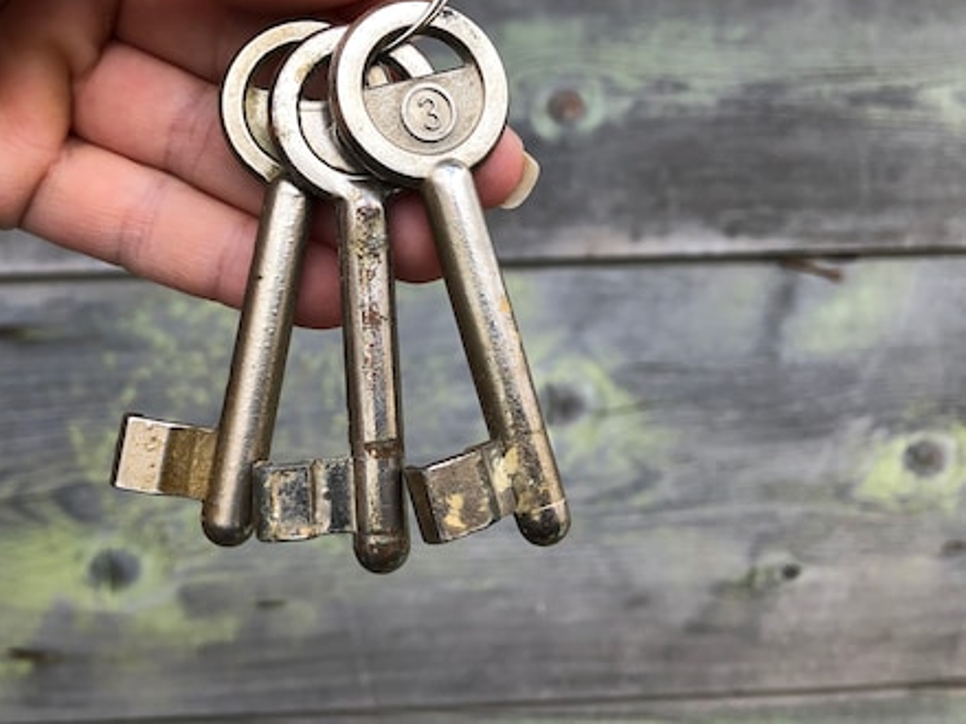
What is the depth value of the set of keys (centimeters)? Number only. 28
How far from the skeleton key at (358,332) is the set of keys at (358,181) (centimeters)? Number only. 2
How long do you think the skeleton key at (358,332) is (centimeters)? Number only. 7
